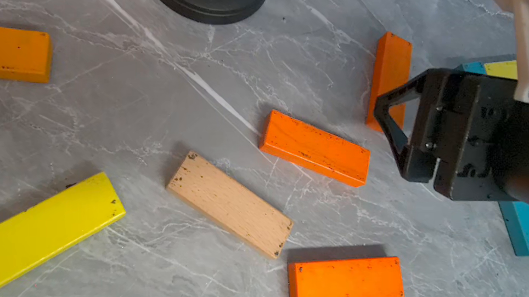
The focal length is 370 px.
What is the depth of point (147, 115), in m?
0.264
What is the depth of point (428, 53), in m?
0.375
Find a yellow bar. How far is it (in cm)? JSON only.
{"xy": [50, 227], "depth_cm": 21.5}
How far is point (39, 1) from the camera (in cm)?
25.9
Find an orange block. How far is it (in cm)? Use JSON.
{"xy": [295, 141], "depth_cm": 28.4}
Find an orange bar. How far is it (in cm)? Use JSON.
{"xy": [361, 280], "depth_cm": 27.4}
